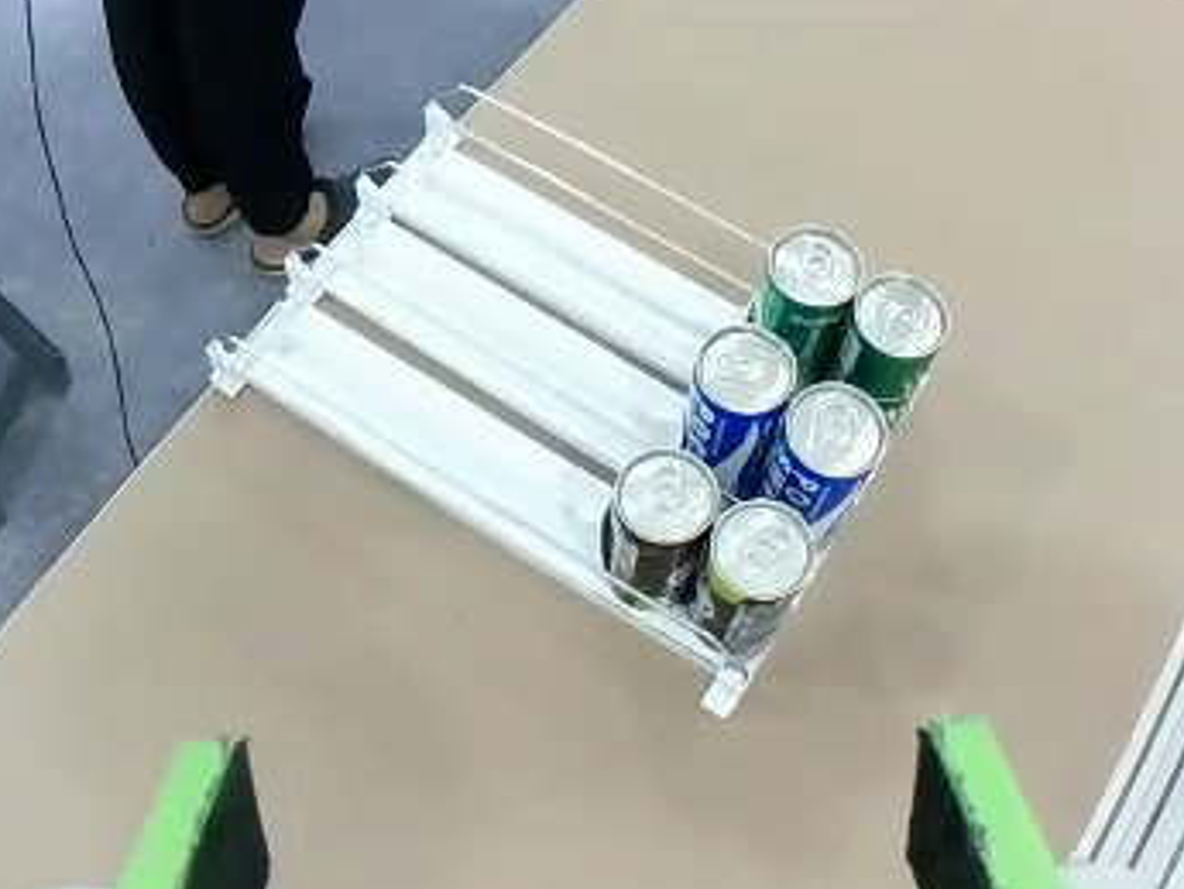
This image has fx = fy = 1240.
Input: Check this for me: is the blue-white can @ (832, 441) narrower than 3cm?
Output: no
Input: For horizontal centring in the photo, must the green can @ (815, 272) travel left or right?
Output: left
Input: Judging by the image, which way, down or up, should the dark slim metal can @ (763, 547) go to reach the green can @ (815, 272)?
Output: up
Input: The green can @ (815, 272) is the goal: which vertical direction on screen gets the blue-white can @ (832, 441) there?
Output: up
